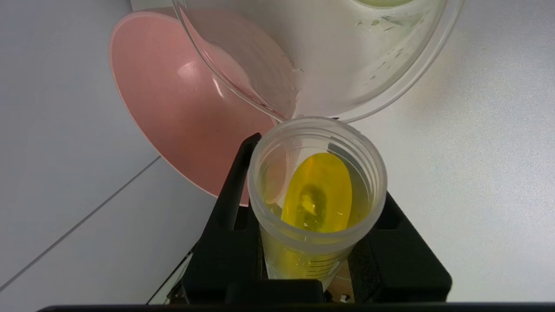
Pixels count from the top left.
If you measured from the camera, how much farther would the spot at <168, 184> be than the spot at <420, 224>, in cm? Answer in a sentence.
The spot at <168, 184> sits 19.9 cm further back.

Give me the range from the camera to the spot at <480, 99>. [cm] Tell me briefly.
Somewhere near 15.9 cm.

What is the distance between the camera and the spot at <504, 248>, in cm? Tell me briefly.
Roughly 21.5 cm.

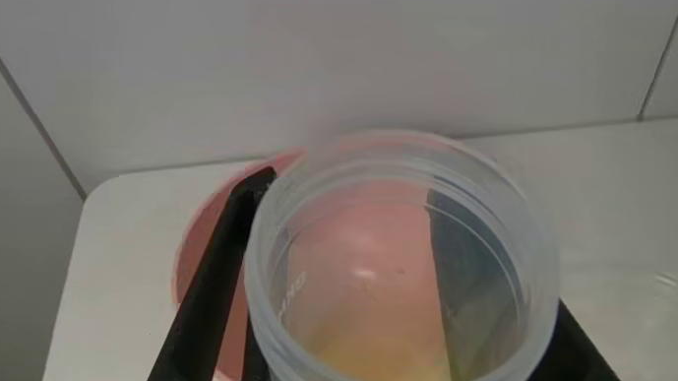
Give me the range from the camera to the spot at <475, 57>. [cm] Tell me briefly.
Somewhere near 39.9 cm.

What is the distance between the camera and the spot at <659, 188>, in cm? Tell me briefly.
Roughly 41.5 cm.

